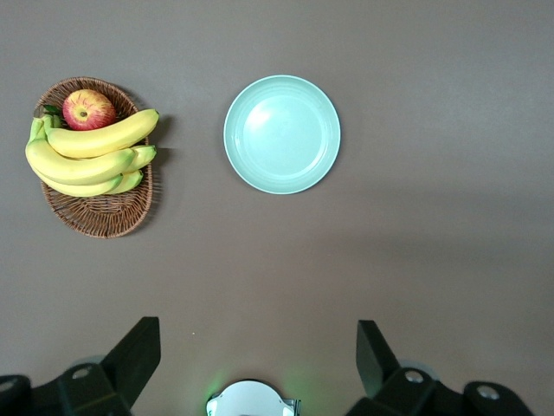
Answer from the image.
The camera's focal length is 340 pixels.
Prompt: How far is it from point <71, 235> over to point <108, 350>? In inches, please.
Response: About 10in

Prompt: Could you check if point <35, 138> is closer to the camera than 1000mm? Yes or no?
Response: Yes

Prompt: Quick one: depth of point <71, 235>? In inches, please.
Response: About 26in

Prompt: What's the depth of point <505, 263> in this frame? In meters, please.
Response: About 0.63m

